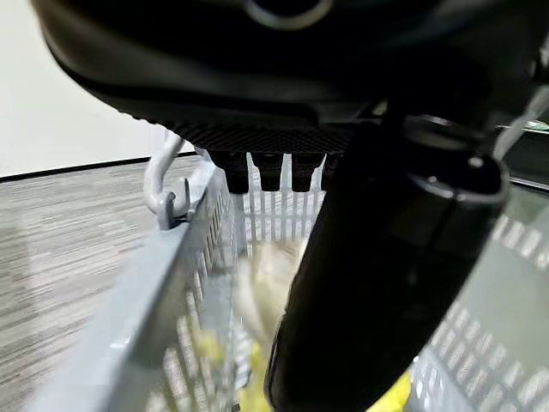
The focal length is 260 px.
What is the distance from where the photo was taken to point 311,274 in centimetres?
6.7

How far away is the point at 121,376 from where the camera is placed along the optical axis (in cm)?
7.6

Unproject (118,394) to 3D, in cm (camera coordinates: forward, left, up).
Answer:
(7.4, 4.8, -5.0)

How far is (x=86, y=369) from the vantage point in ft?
0.241

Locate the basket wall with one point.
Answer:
[171, 291]

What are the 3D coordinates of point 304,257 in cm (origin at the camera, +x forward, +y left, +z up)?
(7.4, -0.5, -1.1)

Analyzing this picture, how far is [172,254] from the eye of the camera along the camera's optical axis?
11.7 cm

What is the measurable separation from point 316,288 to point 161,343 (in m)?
0.075

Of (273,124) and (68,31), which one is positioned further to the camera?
(273,124)

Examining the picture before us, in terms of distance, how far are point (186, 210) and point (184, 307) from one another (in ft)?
0.163

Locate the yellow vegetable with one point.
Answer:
[257, 296]

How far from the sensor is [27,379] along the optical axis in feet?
2.211

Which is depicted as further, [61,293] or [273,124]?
[61,293]

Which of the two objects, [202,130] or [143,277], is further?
[143,277]

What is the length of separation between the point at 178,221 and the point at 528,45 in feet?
0.451

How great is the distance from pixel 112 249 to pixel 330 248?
140.0cm

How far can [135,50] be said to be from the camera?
47 mm

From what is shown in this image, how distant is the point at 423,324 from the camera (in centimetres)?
6.1

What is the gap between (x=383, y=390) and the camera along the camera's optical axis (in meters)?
0.073
